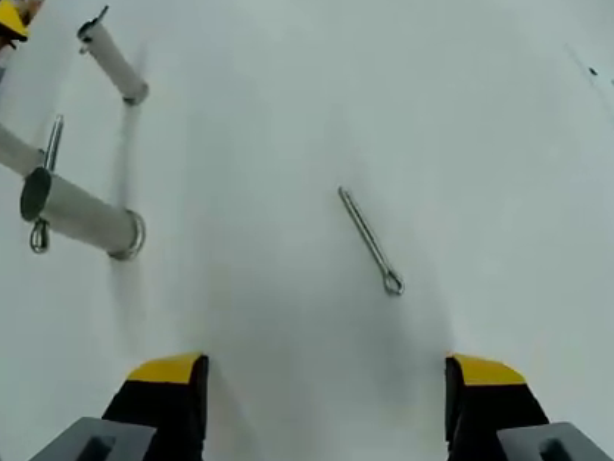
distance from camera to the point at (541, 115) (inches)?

6 in

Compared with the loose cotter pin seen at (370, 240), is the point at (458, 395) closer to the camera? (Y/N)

Y

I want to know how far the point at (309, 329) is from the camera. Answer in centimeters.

13 cm

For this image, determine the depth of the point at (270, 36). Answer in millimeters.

167 mm

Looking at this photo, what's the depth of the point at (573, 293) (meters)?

0.12 m

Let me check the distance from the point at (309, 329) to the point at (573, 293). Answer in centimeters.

14 cm

